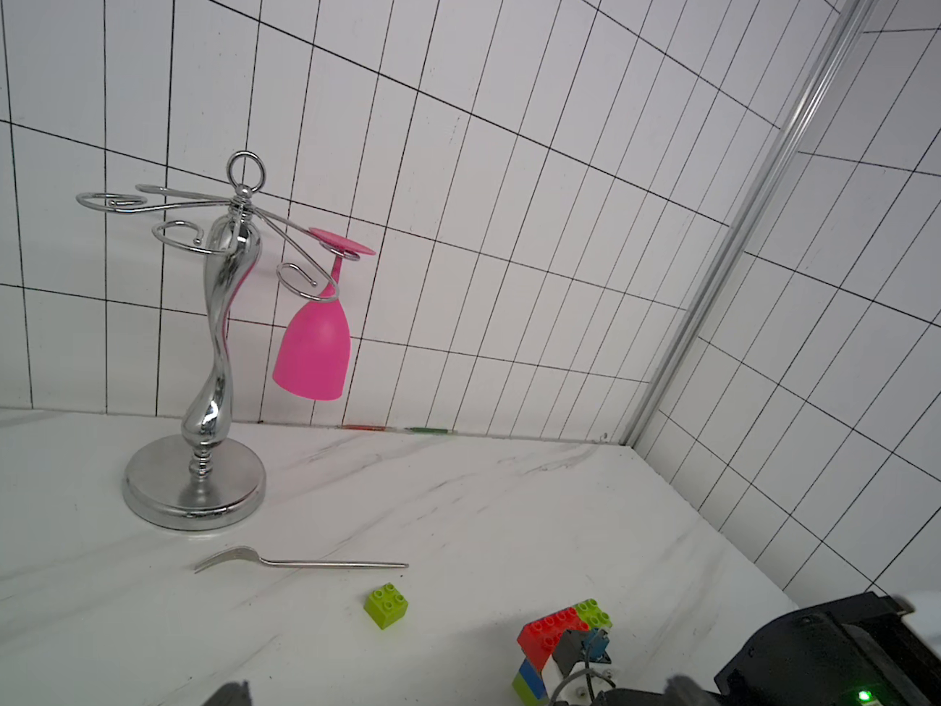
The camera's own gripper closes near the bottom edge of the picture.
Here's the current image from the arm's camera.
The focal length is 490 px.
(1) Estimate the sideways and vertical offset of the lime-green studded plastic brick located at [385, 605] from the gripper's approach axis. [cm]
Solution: left 6.0 cm and down 28.6 cm
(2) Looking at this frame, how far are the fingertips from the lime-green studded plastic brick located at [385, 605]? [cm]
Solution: approx. 41.6 cm
